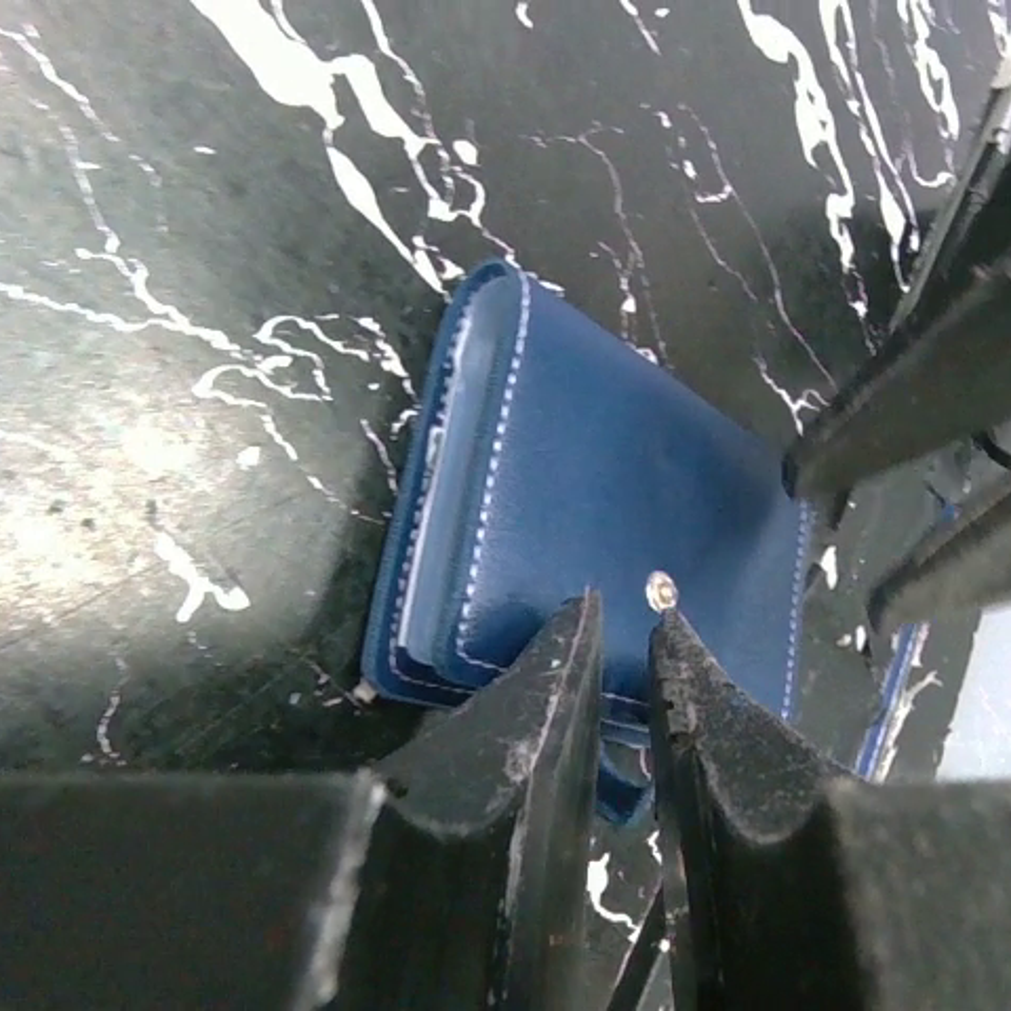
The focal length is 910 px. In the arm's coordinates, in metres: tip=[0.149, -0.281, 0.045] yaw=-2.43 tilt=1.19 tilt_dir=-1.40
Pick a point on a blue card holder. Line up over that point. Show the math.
Blue card holder: at (586, 483)
Going straight down, the gripper lands at: (479, 614)
Offset right in the image ≈ 0.009 m
Offset up in the image ≈ 0.024 m
Image right, in the arm's axes = (cos(yaw), sin(yaw)) = (cos(-2.43), sin(-2.43)) = (-0.757, -0.653)
Image up, in the arm's axes = (-sin(yaw), cos(yaw)) = (0.653, -0.757)
Move = offset right × image right + offset up × image up = 0.009 × (-0.757, -0.653) + 0.024 × (0.653, -0.757) = (0.009, -0.024) m
Goal = tip + move = (0.149, -0.281) + (0.009, -0.024) = (0.158, -0.305) m
Distance to move = √(0.009² + (-0.024)²) = 0.026 m
Lined up already (within 0.02 m)? 0.026 ≥ 0.02, so no
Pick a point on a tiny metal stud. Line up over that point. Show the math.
Tiny metal stud: at (660, 588)
Going straight down, the gripper lands at: (479, 614)
Offset right in the image ≈ 0.029 m
Offset up in the image ≈ 0.005 m
Image right, in the arm's axes = (cos(yaw), sin(yaw)) = (cos(-2.43), sin(-2.43)) = (-0.757, -0.653)
Image up, in the arm's axes = (-sin(yaw), cos(yaw)) = (0.653, -0.757)
Move = offset right × image right + offset up × image up = 0.029 × (-0.757, -0.653) + 0.005 × (0.653, -0.757) = (-0.019, -0.023) m
Goal = tip + move = (0.149, -0.281) + (-0.019, -0.023) = (0.130, -0.304) m
Distance to move = √((-0.019)² + (-0.023)²) = 0.030 m
Lined up already (within 0.02 m)? 0.030 ≥ 0.02, so no
